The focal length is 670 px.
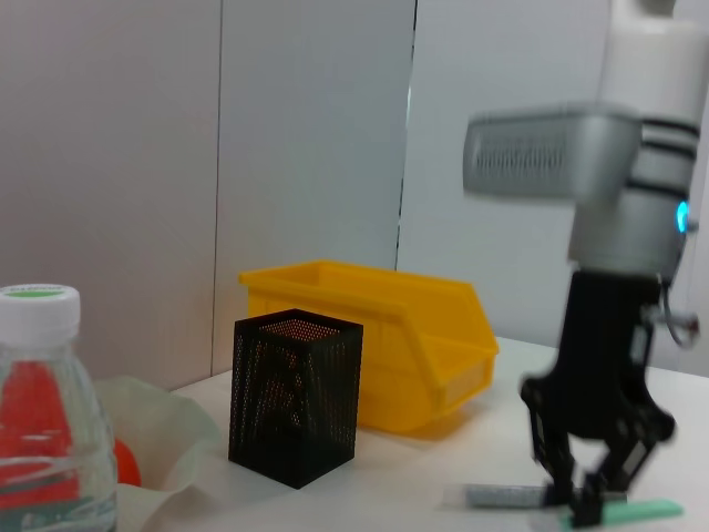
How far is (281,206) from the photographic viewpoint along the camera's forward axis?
77.0 cm

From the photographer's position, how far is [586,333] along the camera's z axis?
1.247 feet

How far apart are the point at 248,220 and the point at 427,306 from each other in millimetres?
211

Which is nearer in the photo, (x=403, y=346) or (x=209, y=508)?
(x=209, y=508)

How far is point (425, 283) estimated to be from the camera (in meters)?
0.681

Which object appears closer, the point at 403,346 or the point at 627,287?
the point at 627,287

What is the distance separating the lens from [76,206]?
21.24 inches

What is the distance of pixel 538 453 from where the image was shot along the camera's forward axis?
0.424 m

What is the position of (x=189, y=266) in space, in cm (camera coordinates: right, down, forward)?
(-15.3, -0.2, 65.8)

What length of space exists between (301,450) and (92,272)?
233mm

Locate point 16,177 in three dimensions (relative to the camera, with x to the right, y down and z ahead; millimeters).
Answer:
(-239, -66, 493)

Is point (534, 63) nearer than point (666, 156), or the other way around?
point (666, 156)

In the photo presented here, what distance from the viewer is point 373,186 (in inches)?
37.50

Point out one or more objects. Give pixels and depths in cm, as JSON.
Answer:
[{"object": "pen holder", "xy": [294, 394], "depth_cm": 47.7}, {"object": "trash can", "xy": [377, 345], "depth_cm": 57.6}]

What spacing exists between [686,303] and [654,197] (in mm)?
584

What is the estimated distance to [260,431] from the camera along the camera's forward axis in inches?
19.61

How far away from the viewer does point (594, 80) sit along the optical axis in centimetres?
88.3

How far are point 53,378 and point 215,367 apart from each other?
466 mm
